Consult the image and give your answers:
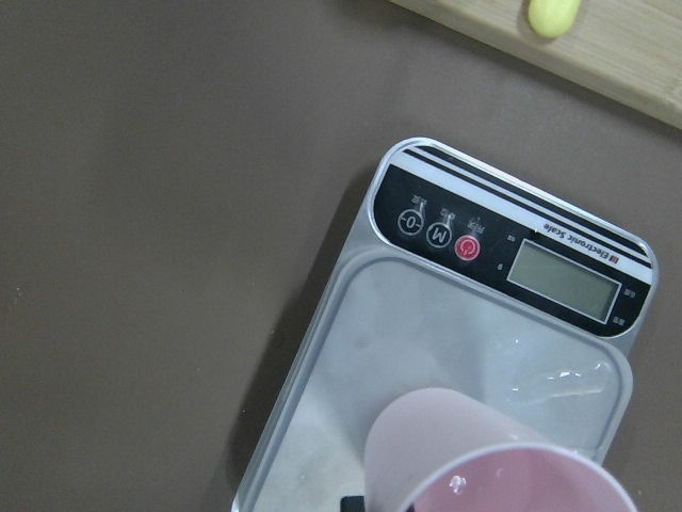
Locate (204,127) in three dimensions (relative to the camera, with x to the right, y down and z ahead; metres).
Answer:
(-0.065, -0.062, 0.235)

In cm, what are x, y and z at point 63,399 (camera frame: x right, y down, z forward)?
(-13.1, 6.6, 23.4)

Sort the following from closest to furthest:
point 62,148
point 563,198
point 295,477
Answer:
point 295,477, point 62,148, point 563,198

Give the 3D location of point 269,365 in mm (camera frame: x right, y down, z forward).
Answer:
(-35, 52, 243)

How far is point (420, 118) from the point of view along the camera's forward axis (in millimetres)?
245

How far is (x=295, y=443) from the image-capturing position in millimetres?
208

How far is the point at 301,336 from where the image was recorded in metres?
0.244

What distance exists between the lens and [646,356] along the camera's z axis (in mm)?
264

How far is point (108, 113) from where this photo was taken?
23.1cm

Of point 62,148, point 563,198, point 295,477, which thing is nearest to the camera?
point 295,477

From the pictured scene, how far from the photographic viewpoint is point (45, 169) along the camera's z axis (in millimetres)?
229

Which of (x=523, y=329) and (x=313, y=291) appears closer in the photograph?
(x=523, y=329)

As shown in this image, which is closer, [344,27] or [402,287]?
[402,287]

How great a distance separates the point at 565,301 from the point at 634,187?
0.257ft

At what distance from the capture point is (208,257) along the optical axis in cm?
23.8

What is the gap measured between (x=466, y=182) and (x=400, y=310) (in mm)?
67

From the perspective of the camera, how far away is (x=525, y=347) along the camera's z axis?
0.217 meters

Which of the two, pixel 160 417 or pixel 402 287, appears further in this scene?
pixel 160 417

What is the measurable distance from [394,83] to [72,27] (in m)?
0.152

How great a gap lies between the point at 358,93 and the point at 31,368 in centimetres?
20.3

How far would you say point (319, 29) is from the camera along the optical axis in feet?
0.783

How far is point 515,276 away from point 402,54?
0.395 feet

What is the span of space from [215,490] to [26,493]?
89 millimetres
